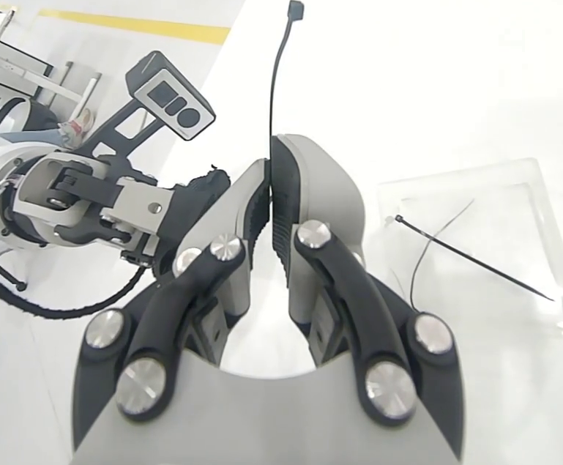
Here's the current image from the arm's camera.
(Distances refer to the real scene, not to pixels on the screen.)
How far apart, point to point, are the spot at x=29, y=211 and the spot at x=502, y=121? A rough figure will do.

I get 31 cm.

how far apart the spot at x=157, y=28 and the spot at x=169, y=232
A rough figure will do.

Around 236 cm.

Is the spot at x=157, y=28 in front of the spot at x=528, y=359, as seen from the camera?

nope

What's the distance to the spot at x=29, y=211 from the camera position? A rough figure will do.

Close to 17 cm.

